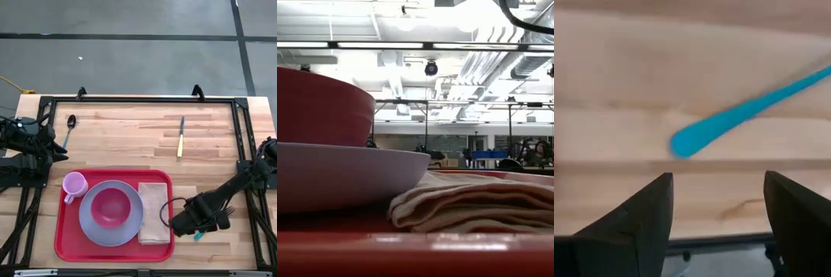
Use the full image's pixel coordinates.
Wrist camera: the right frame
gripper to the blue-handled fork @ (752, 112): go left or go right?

right

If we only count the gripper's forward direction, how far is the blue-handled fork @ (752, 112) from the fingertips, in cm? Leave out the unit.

5.7

